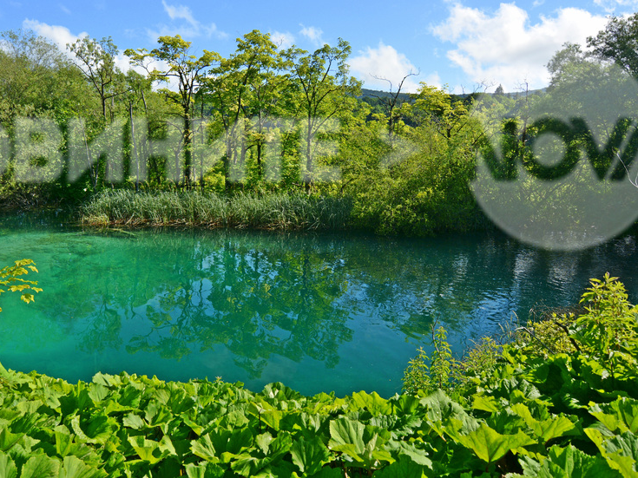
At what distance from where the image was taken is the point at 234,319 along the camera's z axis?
674 cm

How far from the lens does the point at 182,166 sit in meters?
19.6

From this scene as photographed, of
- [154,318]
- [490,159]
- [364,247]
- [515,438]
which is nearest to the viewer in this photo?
[515,438]

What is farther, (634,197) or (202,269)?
(634,197)

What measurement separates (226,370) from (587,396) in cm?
400

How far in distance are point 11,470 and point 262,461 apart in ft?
2.01

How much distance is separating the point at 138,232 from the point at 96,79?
34.9 feet

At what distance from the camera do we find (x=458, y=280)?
29.9 feet

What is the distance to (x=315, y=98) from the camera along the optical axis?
19.8 metres

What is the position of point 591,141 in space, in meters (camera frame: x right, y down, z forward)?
(8.17, -2.94, 13.76)

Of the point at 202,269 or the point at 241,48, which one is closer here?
the point at 202,269

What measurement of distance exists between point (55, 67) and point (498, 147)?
78.3 feet

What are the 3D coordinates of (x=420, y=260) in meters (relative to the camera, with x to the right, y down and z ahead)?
(2.51, 0.54, 10.98)

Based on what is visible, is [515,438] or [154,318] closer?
[515,438]

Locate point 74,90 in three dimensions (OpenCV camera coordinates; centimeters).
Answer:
(-1376, -835, 2266)

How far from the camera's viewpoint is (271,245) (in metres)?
12.6

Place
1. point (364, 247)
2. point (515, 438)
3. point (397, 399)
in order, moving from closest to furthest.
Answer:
point (515, 438) → point (397, 399) → point (364, 247)

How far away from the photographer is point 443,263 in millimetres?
10731

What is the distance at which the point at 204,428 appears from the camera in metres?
1.40

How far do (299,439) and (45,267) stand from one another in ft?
32.1

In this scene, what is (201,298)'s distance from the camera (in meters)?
7.75

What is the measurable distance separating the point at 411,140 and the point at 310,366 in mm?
12763

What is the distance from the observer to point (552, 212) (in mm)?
14918
